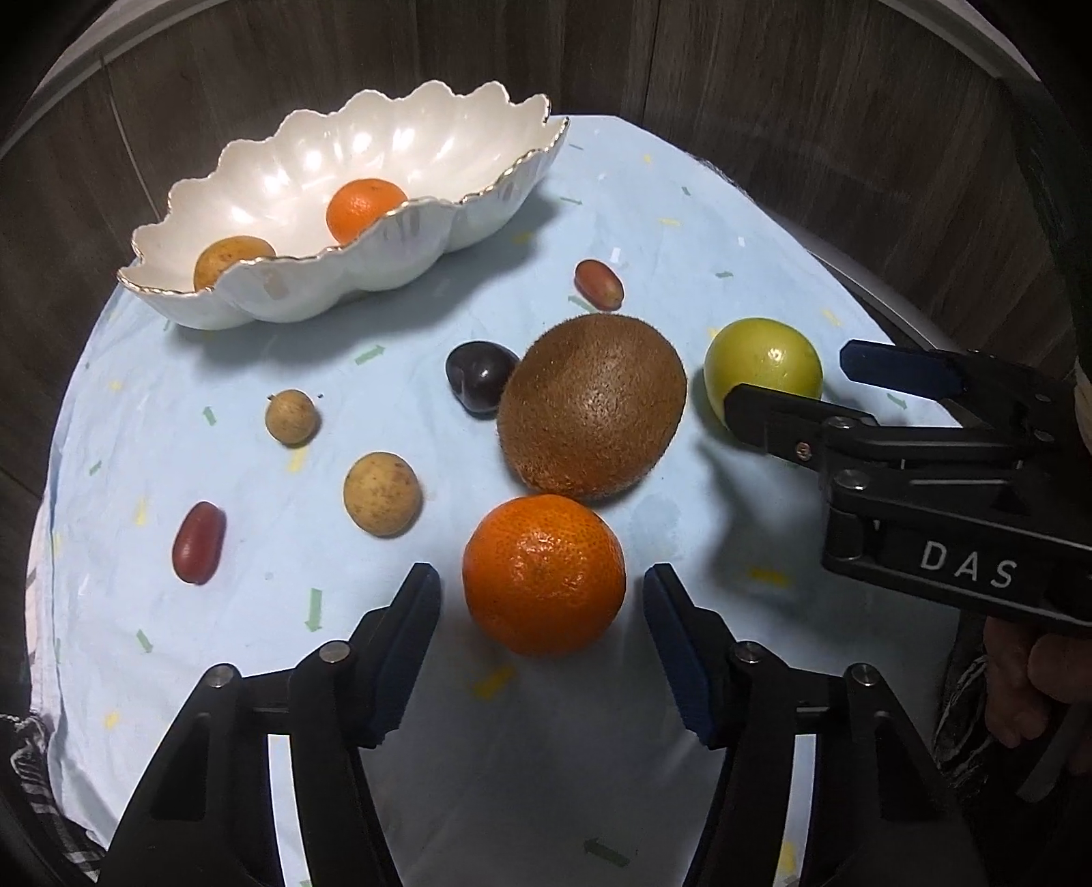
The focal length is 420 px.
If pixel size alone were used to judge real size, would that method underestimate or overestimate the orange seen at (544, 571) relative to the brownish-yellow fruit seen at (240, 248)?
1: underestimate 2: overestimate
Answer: 2
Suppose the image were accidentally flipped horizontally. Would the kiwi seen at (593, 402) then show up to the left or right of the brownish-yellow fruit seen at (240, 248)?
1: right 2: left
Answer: 2
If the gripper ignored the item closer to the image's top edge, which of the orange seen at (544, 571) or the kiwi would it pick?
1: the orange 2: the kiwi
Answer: 1
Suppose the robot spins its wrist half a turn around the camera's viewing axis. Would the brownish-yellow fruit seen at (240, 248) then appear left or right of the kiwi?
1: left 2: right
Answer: 2
